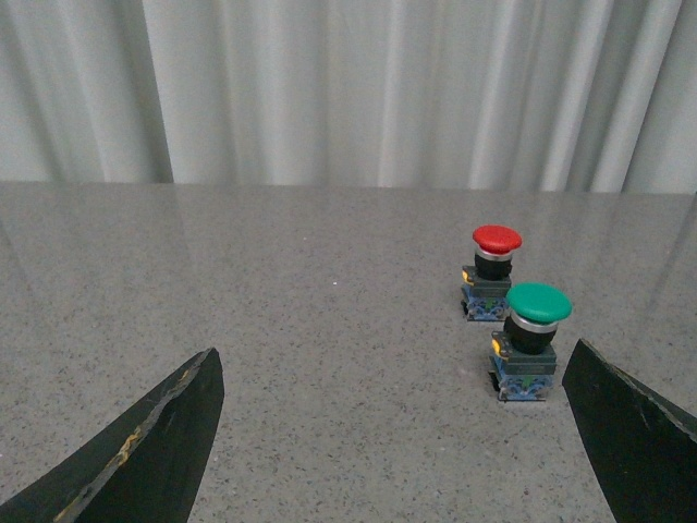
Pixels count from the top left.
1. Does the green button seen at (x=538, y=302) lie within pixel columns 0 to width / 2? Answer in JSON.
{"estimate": "no"}
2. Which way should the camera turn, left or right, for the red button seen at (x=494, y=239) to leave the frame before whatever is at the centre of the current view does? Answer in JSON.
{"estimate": "left"}
